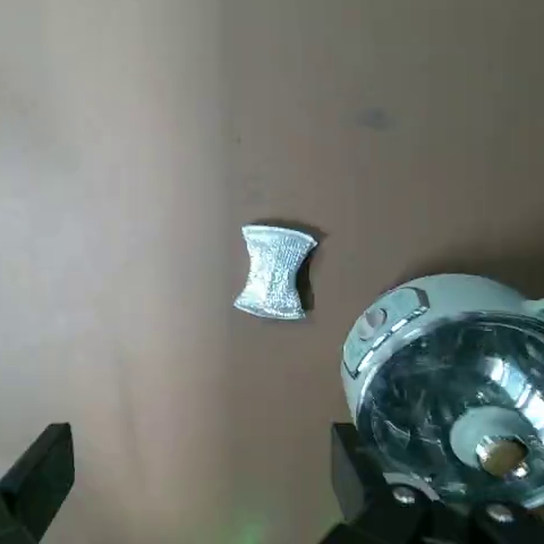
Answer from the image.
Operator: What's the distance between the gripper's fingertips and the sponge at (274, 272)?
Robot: Distance is 40.4 centimeters.
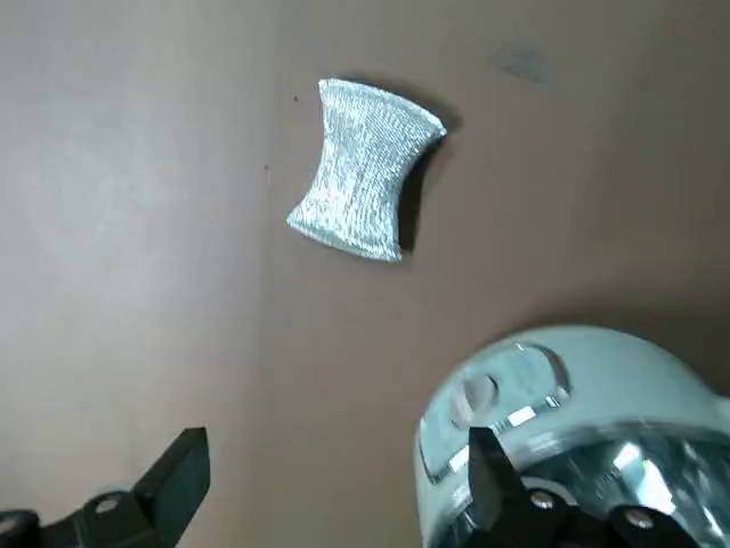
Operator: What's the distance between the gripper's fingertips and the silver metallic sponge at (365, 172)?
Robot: Distance is 22.0 centimeters.
